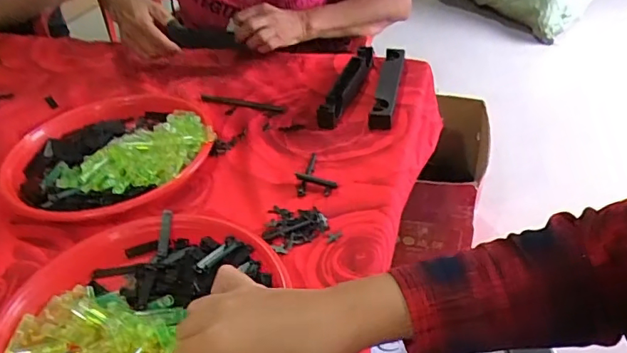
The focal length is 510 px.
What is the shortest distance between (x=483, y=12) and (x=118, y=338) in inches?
85.12

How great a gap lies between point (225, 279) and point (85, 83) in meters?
0.572

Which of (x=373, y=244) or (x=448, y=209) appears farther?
(x=448, y=209)

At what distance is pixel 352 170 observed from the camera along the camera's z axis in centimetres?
60.5

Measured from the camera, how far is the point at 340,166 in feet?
2.012

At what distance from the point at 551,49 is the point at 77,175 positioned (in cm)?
215.5

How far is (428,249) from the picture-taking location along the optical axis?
1.033 metres

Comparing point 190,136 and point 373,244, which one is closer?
point 373,244

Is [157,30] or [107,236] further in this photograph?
[157,30]

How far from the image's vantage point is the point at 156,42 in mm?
803

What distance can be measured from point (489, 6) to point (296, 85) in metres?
1.860

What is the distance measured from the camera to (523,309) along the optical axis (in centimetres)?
34.4

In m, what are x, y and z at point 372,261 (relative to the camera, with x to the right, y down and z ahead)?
(0.058, 0.083, 0.497)

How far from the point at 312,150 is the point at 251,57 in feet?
0.898

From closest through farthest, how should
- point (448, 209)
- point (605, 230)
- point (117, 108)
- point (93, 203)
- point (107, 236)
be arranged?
point (605, 230) < point (107, 236) < point (93, 203) < point (117, 108) < point (448, 209)

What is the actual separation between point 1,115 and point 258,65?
1.313 ft

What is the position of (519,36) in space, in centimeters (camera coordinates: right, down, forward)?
(86.3, -58.6, 212.9)

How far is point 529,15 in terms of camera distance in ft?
7.508

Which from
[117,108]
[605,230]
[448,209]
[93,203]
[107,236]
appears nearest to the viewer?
[605,230]

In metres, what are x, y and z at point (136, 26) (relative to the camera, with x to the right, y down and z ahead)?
(-0.275, -0.233, 0.790)

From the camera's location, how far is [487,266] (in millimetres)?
352

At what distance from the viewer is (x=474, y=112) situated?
3.802 feet

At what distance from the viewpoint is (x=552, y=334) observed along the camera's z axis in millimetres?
367
